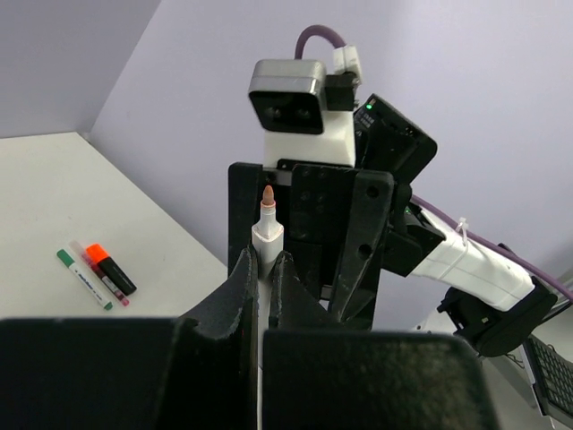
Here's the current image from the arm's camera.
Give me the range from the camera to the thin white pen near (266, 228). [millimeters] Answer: roughly 138 millimeters
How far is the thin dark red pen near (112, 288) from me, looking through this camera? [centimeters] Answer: roughly 57.3 centimeters
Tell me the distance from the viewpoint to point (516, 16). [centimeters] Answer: roughly 61.4 centimeters
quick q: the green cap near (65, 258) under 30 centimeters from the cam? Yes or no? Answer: no
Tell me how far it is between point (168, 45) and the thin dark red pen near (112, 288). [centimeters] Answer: roughly 51.8 centimeters
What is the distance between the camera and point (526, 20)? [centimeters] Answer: roughly 61.3 centimeters
